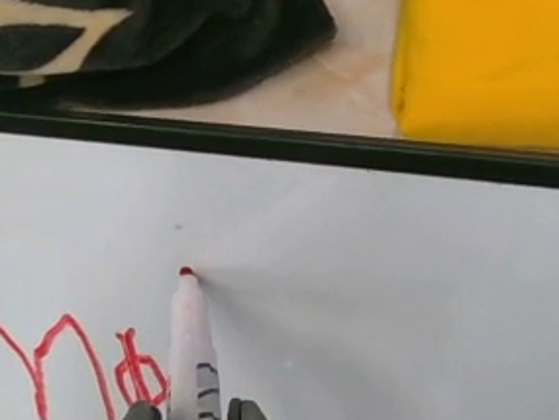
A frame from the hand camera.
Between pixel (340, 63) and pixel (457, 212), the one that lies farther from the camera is pixel (340, 63).
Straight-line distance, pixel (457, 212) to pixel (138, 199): 2.8 in.
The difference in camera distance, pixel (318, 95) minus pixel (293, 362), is 8.5 in.
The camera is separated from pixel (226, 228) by 7.5 in.
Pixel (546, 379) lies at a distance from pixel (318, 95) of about 10.0 in.
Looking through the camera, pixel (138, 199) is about 7.6 in away.
